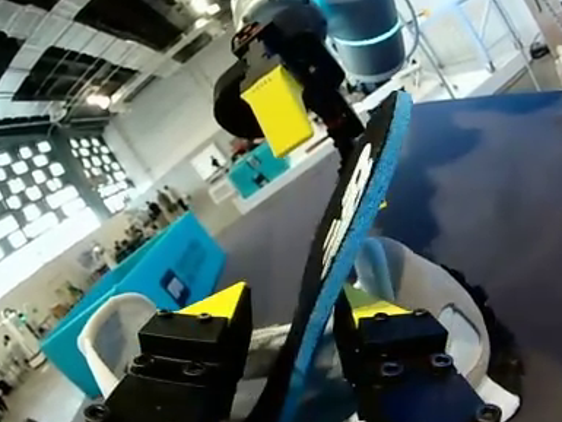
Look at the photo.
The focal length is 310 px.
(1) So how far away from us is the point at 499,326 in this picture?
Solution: The depth is 6.0 in.
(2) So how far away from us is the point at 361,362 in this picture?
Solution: The depth is 3.0 in.
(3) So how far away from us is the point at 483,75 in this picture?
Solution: The depth is 92.4 in.
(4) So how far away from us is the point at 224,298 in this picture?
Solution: The depth is 4.3 in.
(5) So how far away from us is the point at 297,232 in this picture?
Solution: The depth is 22.0 in.
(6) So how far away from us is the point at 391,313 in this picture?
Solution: The depth is 3.5 in.
